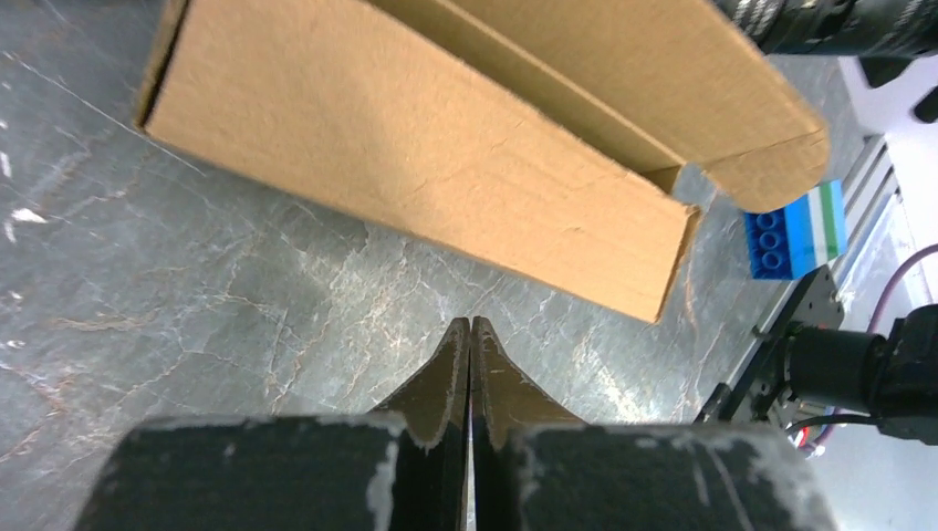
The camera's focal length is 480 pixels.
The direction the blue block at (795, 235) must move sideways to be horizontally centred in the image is left.
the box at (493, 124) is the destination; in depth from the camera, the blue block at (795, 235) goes closer
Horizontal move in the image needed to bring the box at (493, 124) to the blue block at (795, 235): right.
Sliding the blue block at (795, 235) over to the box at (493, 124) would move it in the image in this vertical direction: up.
